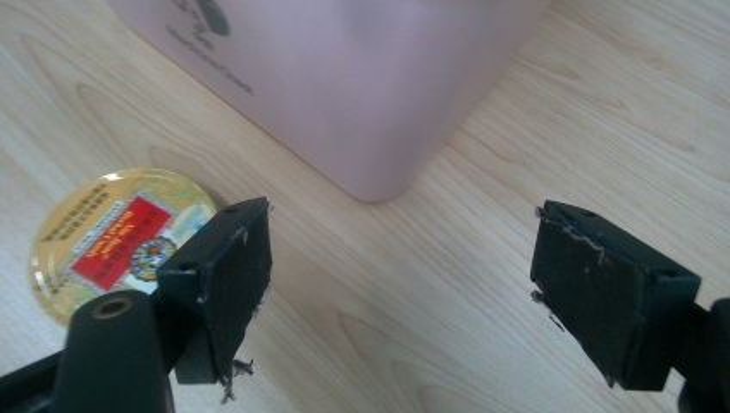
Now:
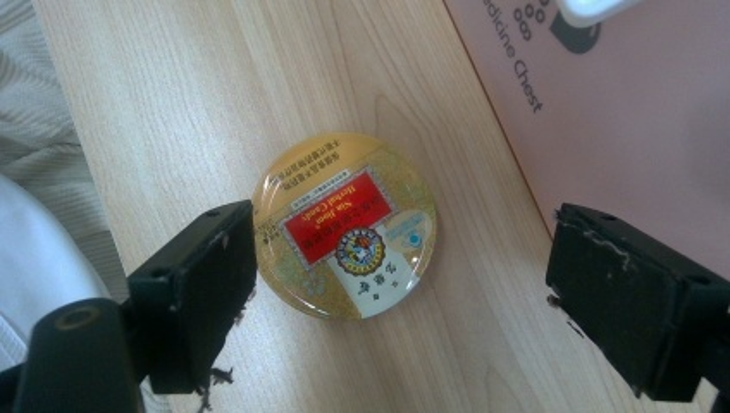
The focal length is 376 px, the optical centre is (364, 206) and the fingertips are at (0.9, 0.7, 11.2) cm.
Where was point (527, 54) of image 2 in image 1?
[220, 58]
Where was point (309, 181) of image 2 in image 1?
[85, 224]
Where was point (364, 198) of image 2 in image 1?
[143, 216]
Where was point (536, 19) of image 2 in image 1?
[204, 31]
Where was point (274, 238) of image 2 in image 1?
[63, 284]
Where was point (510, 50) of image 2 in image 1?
[214, 64]
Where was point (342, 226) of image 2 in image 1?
[129, 246]
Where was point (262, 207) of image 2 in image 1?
[43, 264]
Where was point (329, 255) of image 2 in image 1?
[125, 274]
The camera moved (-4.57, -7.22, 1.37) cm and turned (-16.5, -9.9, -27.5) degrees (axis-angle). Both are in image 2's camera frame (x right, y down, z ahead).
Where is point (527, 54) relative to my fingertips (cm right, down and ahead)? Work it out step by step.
Match in image 1: (220, 58)
Lens distortion: small
Corrected for the turn = (220, 58) rotated by (16.5, 9.9, 27.5) degrees = (392, -121)
Parallax in y = -121 - 54 = -175 px
Pixels from centre = -121 - 206 = -327 px
Depth = (focal length * move down - pixels from centre * move ahead) / parallax = (376 * (-7.22) - (-327) * 1.37) / (-175) = (-2714.72 - (-447.99)) / (-175) = -2266.73 / (-175) = 13.0 cm
Right of the camera = (x - centre x) * depth / focal length = (527 - 364) * 13.0 / 376 = 5.6 cm
Down from the camera = (y - centre y) * depth / focal length = (54 - 206) * 13.0 / 376 = -5.3 cm
From the fingertips = (right, down, depth) - fingertips = (5.6, -5.3, 13.0) - (0.9, 0.7, 11.2) = (4.7, -6.0, 1.8) cm
Is that point where the fingertips would close? no
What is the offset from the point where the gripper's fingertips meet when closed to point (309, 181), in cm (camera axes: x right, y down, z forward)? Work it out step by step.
Match in image 1: (85, 224)
Lens distortion: small
Corrected for the turn = (85, 224) rotated by (16.5, 9.9, 27.5) degrees = (204, 7)
Parallax in y = 7 - 181 = -174 px
Pixels from centre = 7 - 206 = -199 px
Depth = (focal length * move down - pixels from centre * move ahead) / parallax = (376 * (-7.22) - (-199) * 1.37) / (-174) = (-2714.72 - (-272.63)) / (-174) = -2442.09 / (-174) = 14.0 cm
Right of the camera = (x - centre x) * depth / focal length = (309 - 364) * 14.0 / 376 = -2.0 cm
Down from the camera = (y - centre y) * depth / focal length = (181 - 206) * 14.0 / 376 = -0.9 cm
From the fingertips = (right, down, depth) - fingertips = (-2.0, -0.9, 14.0) - (0.9, 0.7, 11.2) = (-2.9, -1.6, 2.8) cm
Is that point where the fingertips would close? no
